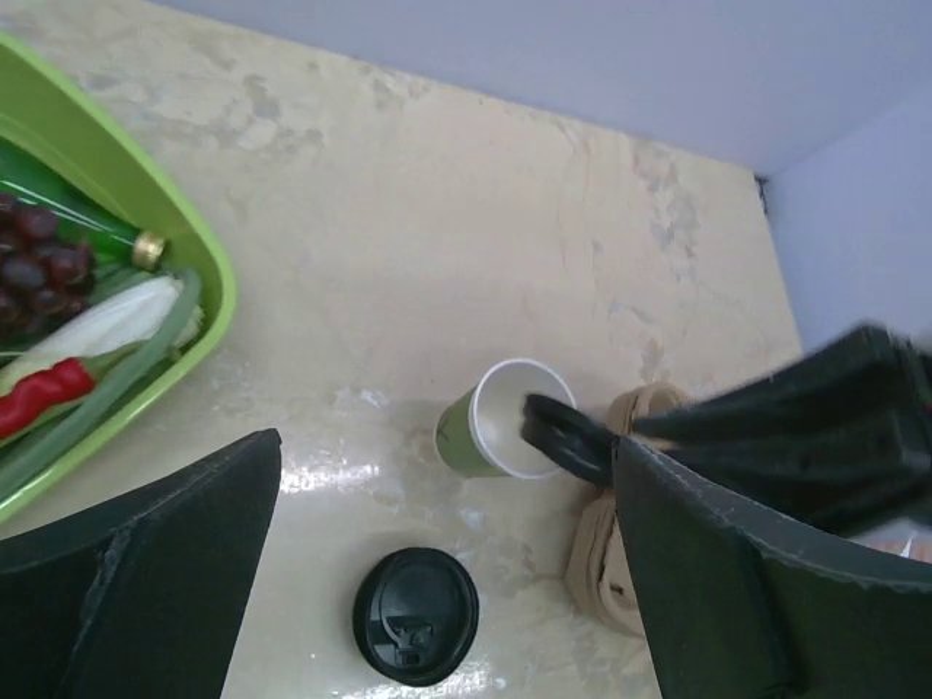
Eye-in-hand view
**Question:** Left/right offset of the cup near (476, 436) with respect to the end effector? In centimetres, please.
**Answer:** Right 1.0 centimetres

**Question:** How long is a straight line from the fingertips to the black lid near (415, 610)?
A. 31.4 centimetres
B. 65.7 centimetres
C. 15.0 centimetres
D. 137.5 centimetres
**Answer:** A. 31.4 centimetres

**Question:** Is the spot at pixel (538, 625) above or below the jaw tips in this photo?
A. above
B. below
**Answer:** B. below

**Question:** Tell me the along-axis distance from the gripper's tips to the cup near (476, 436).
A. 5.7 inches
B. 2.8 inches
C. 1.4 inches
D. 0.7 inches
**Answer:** A. 5.7 inches

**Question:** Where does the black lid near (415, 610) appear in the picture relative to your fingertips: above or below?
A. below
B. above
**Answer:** A. below

